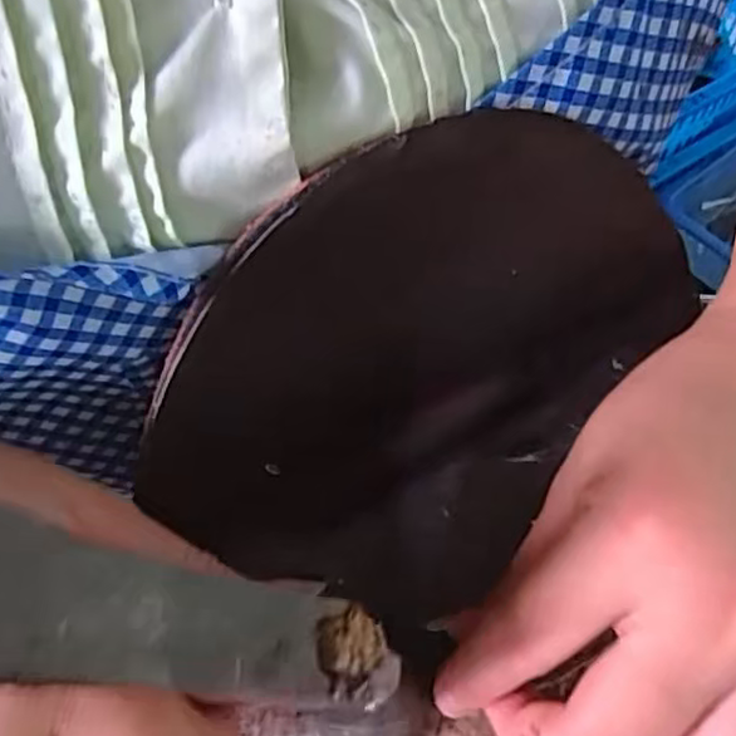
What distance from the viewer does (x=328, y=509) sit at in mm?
231

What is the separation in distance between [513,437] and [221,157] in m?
0.131

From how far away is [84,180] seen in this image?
0.501 ft

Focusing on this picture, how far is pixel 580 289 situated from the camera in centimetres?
22.3

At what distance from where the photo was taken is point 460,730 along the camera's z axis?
0.724 ft

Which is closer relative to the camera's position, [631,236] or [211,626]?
[211,626]

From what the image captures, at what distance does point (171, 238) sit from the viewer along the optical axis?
16.5cm

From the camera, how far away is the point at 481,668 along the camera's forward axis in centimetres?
18.9

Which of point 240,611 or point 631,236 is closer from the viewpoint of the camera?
point 240,611

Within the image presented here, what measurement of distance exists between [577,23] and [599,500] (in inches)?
4.04

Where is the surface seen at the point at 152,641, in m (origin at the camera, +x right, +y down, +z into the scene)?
(-0.034, 0.044, 0.128)

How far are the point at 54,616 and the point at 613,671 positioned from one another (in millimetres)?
118

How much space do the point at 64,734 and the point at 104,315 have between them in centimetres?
8.2

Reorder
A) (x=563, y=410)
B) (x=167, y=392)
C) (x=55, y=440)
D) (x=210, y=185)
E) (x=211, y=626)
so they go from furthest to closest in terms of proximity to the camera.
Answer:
(x=563, y=410) > (x=55, y=440) > (x=167, y=392) > (x=210, y=185) > (x=211, y=626)

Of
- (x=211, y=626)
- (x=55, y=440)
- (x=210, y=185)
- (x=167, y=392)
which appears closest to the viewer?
(x=211, y=626)

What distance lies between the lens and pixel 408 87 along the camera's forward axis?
0.165 meters

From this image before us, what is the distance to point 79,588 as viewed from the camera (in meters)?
0.122

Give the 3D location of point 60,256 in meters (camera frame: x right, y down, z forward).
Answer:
(-0.061, -0.022, 0.161)

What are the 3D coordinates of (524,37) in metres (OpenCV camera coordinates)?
(0.033, -0.070, 0.172)

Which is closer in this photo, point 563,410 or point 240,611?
point 240,611

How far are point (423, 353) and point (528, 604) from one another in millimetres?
71

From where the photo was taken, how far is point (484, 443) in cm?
24.5

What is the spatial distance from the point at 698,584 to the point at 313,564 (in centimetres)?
10.8
